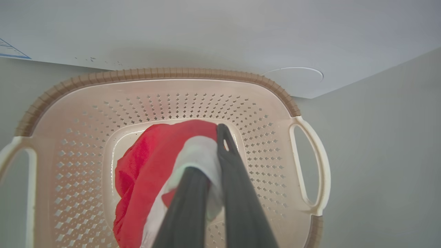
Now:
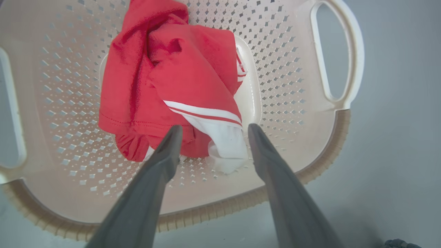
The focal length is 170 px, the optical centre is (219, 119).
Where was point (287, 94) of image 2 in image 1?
[271, 183]
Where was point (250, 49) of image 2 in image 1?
[241, 134]
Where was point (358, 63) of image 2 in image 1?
[326, 181]
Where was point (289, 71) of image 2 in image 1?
[273, 165]
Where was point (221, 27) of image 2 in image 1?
[217, 120]
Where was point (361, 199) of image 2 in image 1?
out of view
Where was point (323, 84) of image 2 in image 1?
[301, 187]
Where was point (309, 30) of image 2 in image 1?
[288, 140]
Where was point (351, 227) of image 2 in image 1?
out of view
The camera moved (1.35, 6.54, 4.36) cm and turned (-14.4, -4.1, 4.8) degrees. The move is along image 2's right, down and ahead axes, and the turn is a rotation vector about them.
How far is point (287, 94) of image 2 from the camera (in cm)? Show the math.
In image 1: (271, 183)
Lens distortion: small
Corrected for the turn = (271, 183) rotated by (14.4, 4.1, -4.8) degrees = (285, 134)
Parallax in y = 134 - 94 = 40 px
Pixels from centre = 134 - 119 = 15 px
Depth = (focal length * move down - pixels from centre * move ahead) / parallax = (170 * 6.54 - 15 * 4.36) / 40 = (1111.8 - 65.4) / 40 = 1046.4 / 40 = 26.2 cm
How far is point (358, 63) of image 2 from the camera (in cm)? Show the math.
In image 1: (326, 181)
Lens distortion: too large to triangulate
Depth by eye: about 16.0 cm
